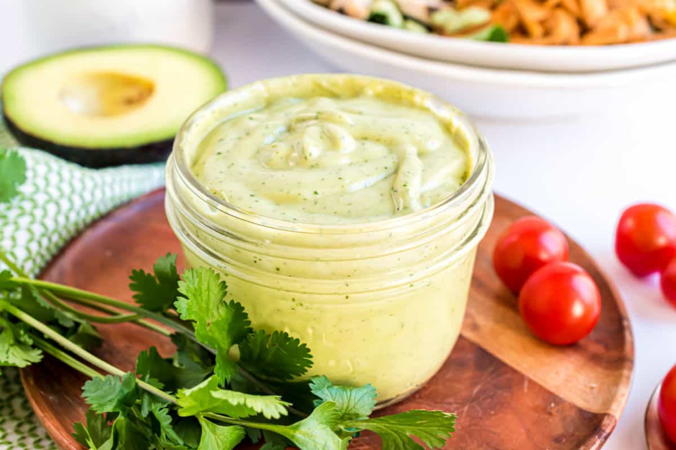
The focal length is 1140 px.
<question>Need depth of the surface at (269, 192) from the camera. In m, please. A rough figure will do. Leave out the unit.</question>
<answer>0.30</answer>
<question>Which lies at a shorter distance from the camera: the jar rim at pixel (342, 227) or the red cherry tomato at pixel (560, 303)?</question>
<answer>jar rim</answer>
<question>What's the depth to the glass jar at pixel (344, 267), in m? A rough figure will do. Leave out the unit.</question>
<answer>0.29</answer>
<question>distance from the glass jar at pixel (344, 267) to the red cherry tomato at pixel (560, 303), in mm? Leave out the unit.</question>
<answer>83</answer>
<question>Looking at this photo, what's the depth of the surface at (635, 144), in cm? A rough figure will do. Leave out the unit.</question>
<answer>49</answer>
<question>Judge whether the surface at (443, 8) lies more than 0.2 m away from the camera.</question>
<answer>yes</answer>
